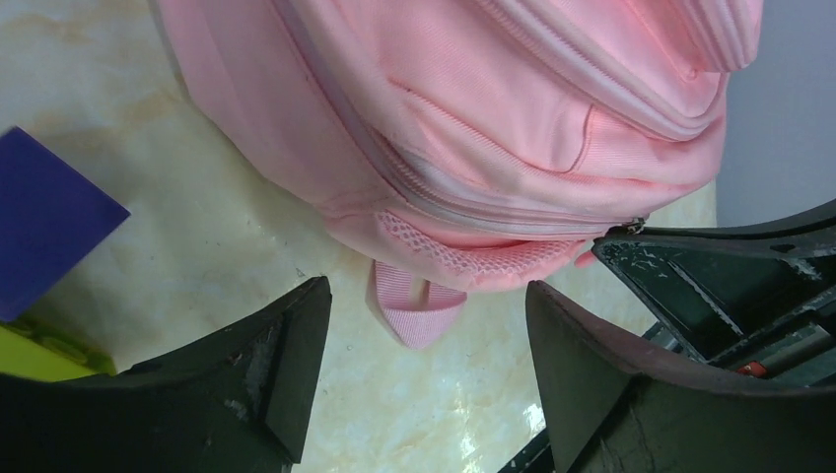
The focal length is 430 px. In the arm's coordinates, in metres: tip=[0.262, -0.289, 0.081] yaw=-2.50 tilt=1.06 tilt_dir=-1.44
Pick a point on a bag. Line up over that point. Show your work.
Bag: at (486, 128)
Where the gripper would land: (331, 277)
Gap right in the image ≈ 0.004 m
Gap up in the image ≈ 0.053 m
Image right, in the arm's axes = (cos(yaw), sin(yaw)) = (cos(-2.50), sin(-2.50)) = (-0.801, -0.598)
Image up, in the arm's axes = (-sin(yaw), cos(yaw)) = (0.598, -0.801)
Move = gap right × image right + gap up × image up = 0.004 × (-0.801, -0.598) + 0.053 × (0.598, -0.801) = (0.028, -0.045) m
Target = tip + move = (0.262, -0.289) + (0.028, -0.045) = (0.290, -0.334) m
Distance to move = √(0.028² + (-0.045)²) = 0.053 m
Lined up before moving (within 0.02 m)? 0.053 ≥ 0.02, so no
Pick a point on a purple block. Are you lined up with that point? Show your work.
Purple block: at (59, 214)
Where the gripper would land: (331, 277)
Gap right in the image ≈ -0.098 m
Gap up in the image ≈ 0.026 m
Image right, in the arm's axes = (cos(yaw), sin(yaw)) = (cos(-2.50), sin(-2.50)) = (-0.801, -0.598)
Image up, in the arm's axes = (-sin(yaw), cos(yaw)) = (0.598, -0.801)
Move = gap right × image right + gap up × image up = -0.098 × (-0.801, -0.598) + 0.026 × (0.598, -0.801) = (0.094, 0.038) m
Target = tip + move = (0.262, -0.289) + (0.094, 0.038) = (0.356, -0.251) m
Distance to move = √(0.094² + 0.038²) = 0.101 m
Lined up (within 0.02 m)? 0.101 ≥ 0.02, so no
